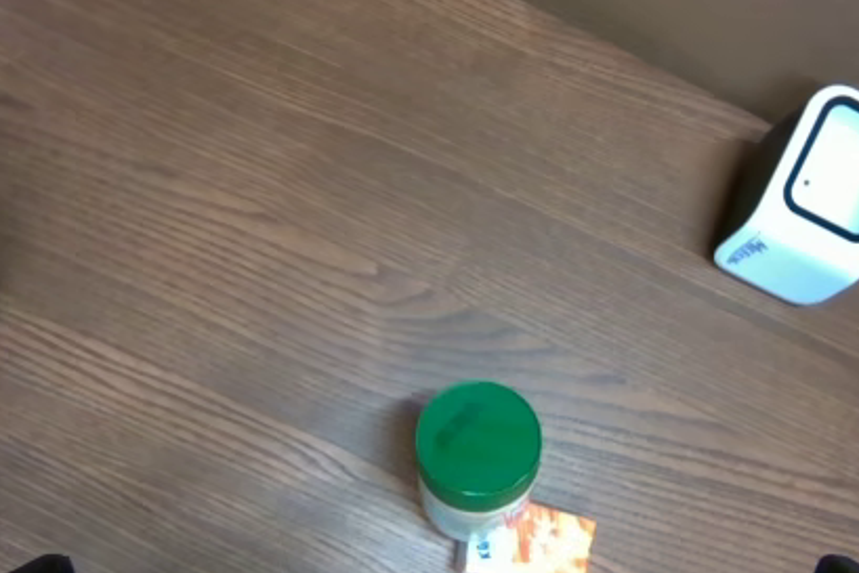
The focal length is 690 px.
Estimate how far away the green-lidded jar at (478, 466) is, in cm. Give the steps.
Physical size: about 8.2 cm
Edges: (478, 383), (478, 532)
Apparent size = 532 - 383 = 149 px
Depth = focal length * physical size / apparent size = 690 * 8.2 / 149 = 38.0 cm
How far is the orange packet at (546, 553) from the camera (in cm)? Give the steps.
Physical size: about 6.9 cm
Edges: (477, 535), (587, 565)
Apparent size = sqrt((587 - 477)^2 + (565 - 535)^2) = 114 px
Depth = focal length * physical size / apparent size = 690 * 6.9 / 114 = 41.8 cm
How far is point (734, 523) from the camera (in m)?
0.461
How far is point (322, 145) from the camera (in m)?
0.474
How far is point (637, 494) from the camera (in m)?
0.454
